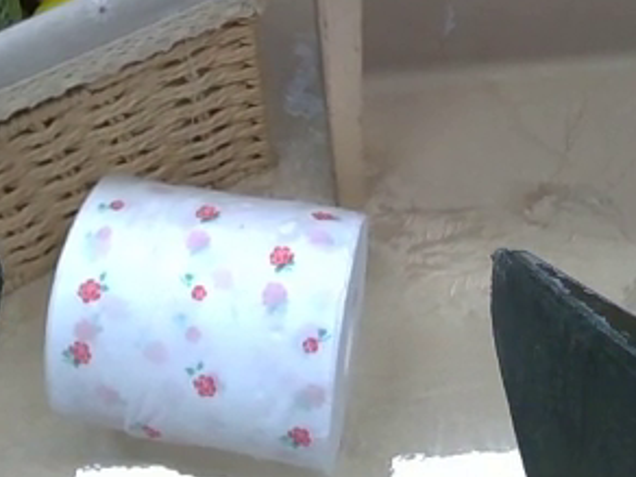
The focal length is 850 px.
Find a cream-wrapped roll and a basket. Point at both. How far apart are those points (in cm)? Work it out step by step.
Cream-wrapped roll: at (203, 310), depth ≈ 32.2 cm
Basket: at (131, 79), depth ≈ 35.7 cm
Gap in the image plane ≈ 9.6 cm
Depth gap = 35.7 − 32.2 = 3.5 cm
Total distance = √(gap in the image plane² + depth gap²) = √(9.6² + 3.5²) = 10.2 cm
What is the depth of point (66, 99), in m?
0.345
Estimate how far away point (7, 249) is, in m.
0.412
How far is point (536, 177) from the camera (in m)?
0.452
